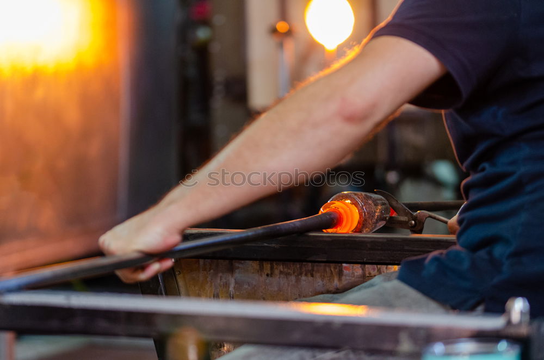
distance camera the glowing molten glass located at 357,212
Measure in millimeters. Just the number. 1577
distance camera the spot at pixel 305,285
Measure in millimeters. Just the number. 1526
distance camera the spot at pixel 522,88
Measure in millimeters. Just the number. 1179
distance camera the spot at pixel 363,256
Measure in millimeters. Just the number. 1460
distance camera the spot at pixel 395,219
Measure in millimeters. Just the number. 1654
